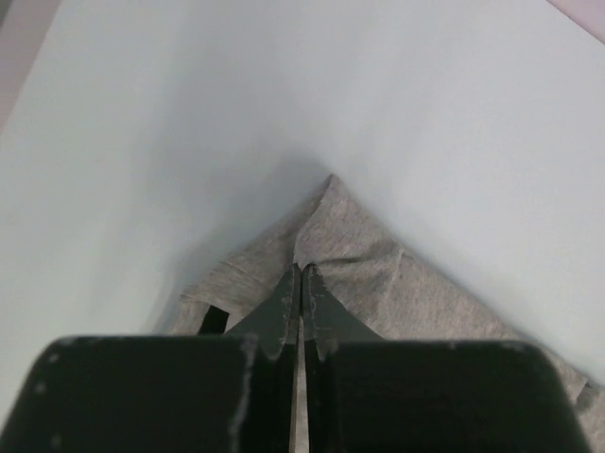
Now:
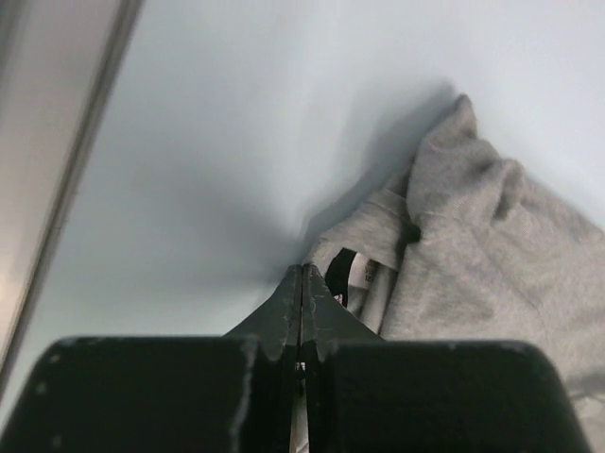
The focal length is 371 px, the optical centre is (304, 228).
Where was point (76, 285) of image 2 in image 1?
out of view
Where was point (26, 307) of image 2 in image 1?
out of view
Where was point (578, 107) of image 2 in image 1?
[455, 174]
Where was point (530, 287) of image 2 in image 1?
hidden
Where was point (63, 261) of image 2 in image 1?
out of view
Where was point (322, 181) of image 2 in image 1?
[162, 232]
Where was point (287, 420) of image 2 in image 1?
on the gripper
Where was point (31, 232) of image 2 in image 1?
out of view
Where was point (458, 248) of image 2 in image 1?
hidden
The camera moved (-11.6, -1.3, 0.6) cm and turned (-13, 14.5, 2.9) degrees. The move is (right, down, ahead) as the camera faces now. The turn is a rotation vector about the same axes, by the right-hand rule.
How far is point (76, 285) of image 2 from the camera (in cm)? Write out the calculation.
Match in image 1: out of view, so can't triangulate
Estimated depth ≈ 11.9 cm
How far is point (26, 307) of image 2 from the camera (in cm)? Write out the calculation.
Match in image 1: out of view, so can't triangulate
Estimated depth ≈ 11.9 cm
